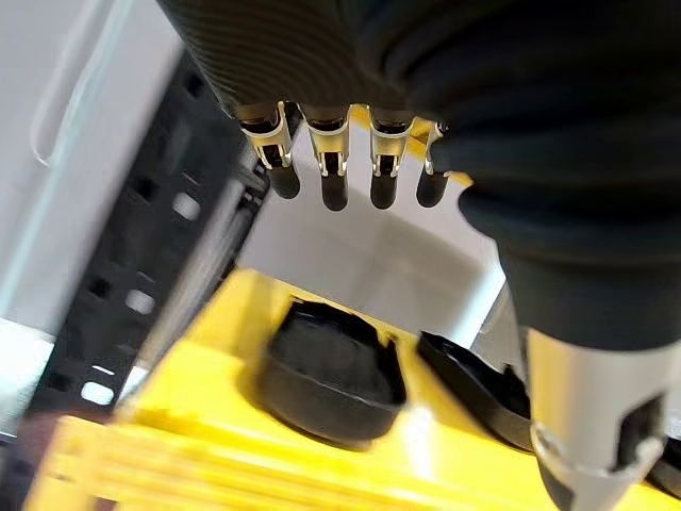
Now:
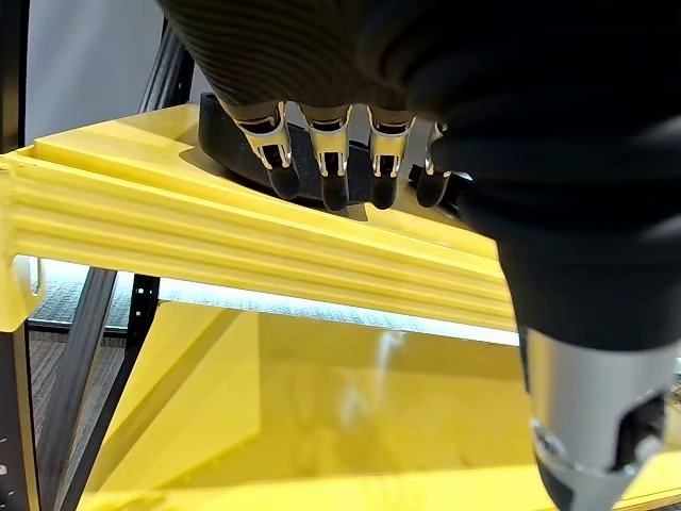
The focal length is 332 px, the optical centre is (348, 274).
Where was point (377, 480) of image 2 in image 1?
out of view
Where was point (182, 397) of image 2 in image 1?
out of view
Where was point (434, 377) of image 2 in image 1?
out of view
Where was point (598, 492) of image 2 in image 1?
on the gripper
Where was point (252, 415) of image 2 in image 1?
out of view
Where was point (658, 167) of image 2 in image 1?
on the gripper
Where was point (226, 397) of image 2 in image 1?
out of view
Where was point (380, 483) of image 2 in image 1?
out of view
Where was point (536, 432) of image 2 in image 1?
on the gripper
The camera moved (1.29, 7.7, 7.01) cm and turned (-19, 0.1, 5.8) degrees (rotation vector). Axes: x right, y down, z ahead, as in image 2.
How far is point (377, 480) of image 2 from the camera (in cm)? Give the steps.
Same point in image 1: out of view, so can't triangulate
Depth by eye ≈ 42.1 cm
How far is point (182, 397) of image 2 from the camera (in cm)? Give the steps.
Same point in image 1: out of view, so can't triangulate
Depth by eye ≈ 41.4 cm
